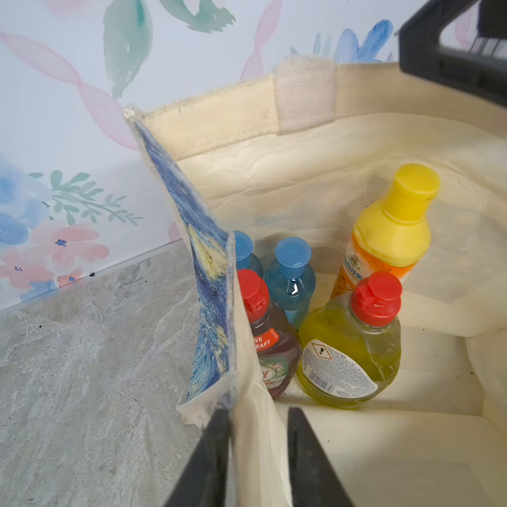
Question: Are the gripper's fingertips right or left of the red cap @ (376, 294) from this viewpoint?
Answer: left

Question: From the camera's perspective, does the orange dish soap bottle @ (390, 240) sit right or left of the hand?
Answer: right

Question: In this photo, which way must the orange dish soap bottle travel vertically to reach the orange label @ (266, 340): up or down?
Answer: down

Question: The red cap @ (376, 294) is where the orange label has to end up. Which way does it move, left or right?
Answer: right

